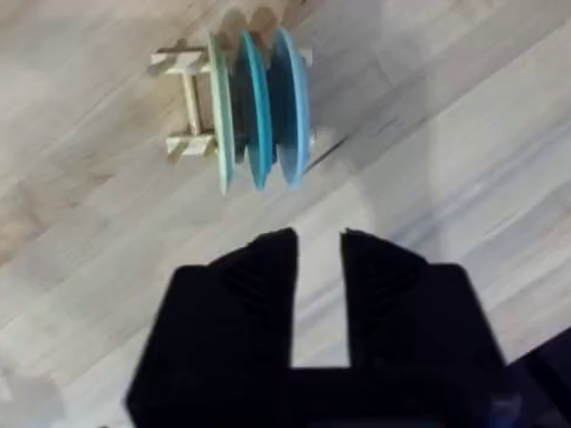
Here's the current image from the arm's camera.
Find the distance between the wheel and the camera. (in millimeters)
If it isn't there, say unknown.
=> unknown
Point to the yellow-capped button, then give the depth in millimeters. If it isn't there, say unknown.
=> unknown
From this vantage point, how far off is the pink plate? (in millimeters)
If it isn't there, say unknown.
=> unknown
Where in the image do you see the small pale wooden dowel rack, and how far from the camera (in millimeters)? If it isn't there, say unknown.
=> (x=188, y=106), 367mm
